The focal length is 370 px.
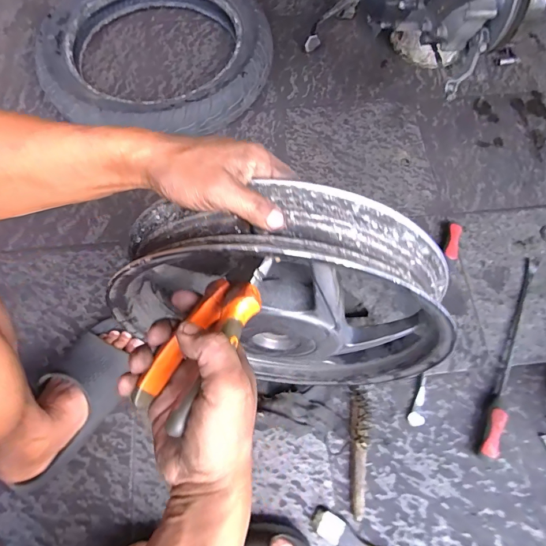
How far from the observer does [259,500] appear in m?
0.54

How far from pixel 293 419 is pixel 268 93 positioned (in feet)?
2.19

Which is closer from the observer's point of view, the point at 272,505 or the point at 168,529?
the point at 168,529

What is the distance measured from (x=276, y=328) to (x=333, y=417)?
0.27m

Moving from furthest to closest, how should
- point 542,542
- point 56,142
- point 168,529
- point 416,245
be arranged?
1. point 542,542
2. point 416,245
3. point 56,142
4. point 168,529

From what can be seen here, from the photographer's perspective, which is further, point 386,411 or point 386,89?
point 386,89

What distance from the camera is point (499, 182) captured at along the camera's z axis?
74.2cm

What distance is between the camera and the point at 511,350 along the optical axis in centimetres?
62.5

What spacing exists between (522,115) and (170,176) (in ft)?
2.83

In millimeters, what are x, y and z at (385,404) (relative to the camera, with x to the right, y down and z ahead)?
(183, 212, 595)

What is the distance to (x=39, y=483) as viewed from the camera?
0.55 m

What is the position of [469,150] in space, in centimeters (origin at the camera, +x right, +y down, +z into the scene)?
(41.8, -26.0, 76.4)

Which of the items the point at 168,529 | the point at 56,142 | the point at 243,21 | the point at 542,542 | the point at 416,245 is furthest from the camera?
the point at 243,21

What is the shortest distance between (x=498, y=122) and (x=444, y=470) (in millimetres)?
709

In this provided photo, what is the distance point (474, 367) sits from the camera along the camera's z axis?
0.62m

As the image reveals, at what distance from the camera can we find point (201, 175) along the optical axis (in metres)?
0.27

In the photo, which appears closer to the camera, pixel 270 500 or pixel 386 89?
pixel 270 500

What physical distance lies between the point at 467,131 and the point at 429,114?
88 millimetres

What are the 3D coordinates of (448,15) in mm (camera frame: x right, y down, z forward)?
(251, -369, 510)

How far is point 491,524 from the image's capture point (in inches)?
21.24

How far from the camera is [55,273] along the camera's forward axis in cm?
66.2

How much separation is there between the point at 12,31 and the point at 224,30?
1.640 feet

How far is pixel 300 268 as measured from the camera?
0.39 m
